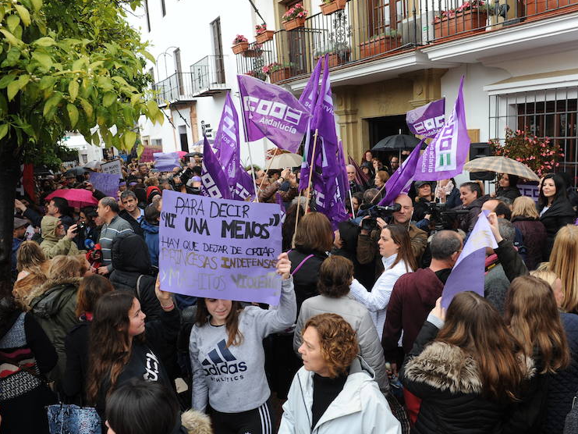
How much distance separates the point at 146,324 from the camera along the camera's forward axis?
3.28m

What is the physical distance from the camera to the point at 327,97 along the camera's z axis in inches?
220

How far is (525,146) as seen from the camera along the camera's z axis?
7.88 m

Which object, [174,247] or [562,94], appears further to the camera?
[562,94]

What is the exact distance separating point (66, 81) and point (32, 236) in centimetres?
585

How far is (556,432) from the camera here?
2768 millimetres

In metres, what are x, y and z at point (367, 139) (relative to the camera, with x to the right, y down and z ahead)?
(1.97, -1.95, 12.73)

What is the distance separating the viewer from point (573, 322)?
2807 mm

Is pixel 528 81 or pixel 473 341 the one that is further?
pixel 528 81

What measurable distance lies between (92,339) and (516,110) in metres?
8.19

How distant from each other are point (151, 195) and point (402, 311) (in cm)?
621

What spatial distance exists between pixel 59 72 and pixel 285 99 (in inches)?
124

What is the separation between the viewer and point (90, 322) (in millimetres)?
2948

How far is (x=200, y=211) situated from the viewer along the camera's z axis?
120 inches

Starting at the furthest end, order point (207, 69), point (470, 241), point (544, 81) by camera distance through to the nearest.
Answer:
point (207, 69) → point (544, 81) → point (470, 241)

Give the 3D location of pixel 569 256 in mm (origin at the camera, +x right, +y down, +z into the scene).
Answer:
(1884, 265, 3370)

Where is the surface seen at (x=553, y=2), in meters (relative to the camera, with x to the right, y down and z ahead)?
(3.89, -3.15, 7.39)

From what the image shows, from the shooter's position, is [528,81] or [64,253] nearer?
[64,253]

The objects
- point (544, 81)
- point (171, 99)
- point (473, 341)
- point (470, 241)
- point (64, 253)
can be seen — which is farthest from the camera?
point (171, 99)

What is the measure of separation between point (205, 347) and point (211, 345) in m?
0.04

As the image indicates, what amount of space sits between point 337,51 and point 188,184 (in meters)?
4.70

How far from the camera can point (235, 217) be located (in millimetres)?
3041

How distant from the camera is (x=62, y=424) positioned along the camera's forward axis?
260 centimetres
